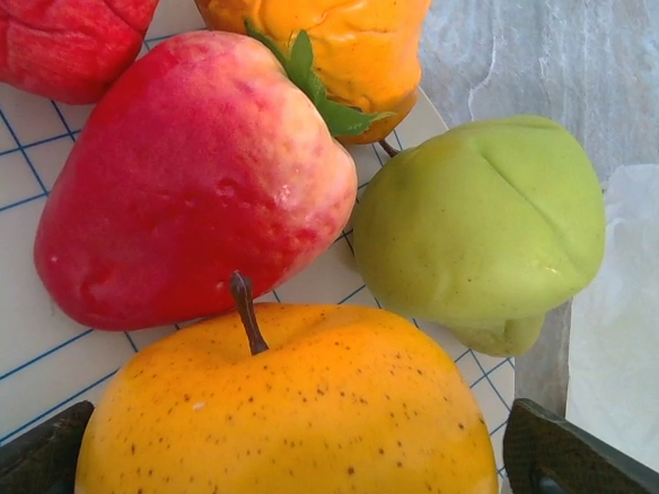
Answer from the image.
Input: Say the depth of the deep red fruit at <38, 45>. Answer in centimeters. Roughly is fine.
Output: Close to 8 cm.
Input: Say the depth of the brown stem at <249, 317>. Answer in centimeters. Roughly is fine.
Output: Close to 8 cm.
Input: Say the depth of the green leaf at <345, 117>. Answer in centimeters. Roughly is fine.
Output: Close to 11 cm.
Input: Say the depth of the green fruit at <477, 225>. Answer in centimeters. Roughly is fine.
Output: Close to 11 cm.
Input: Say the depth of the red-and-pink fruit at <184, 181>. Answer in centimeters. Roughly is fine.
Output: Close to 8 cm.
Input: What vertical correction in the tool frame aligns the tool tip with the green fruit at <477, 225>? Answer in centimeters. Roughly is fine.
Output: About 3 cm up.
Input: In the end effector's frame, what's the up/down move from the current aim to the green leaf at <345, 117>? Answer in centimeters. Roughly is fine.
Output: Estimate: 6 cm up.
Input: Which side of the fingers is the deep red fruit at <38, 45> on, and how far over? Answer in centimeters. Roughly is fine.
Output: It comes to 5 cm to the left.
